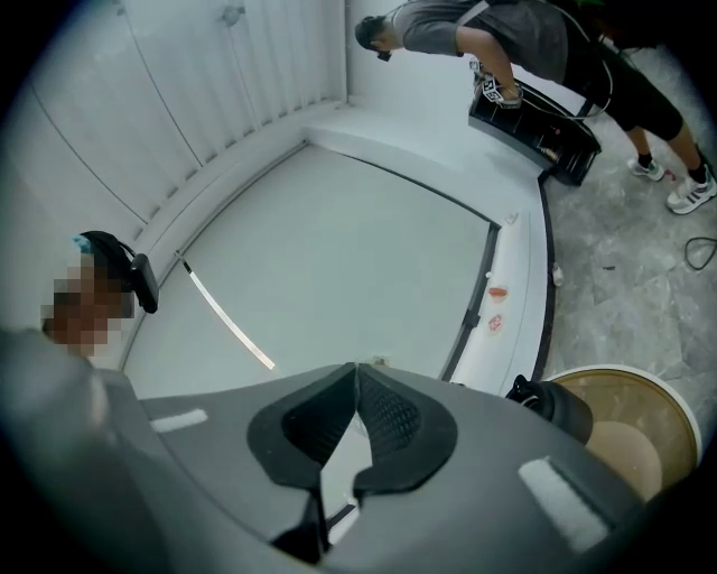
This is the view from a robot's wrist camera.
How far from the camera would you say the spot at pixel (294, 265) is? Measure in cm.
101.0
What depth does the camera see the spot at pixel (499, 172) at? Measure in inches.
44.1
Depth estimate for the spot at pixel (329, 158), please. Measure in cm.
147.0
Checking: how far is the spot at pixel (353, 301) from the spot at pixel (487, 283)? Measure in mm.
924
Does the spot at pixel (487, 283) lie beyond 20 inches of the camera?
yes
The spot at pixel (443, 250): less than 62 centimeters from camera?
no
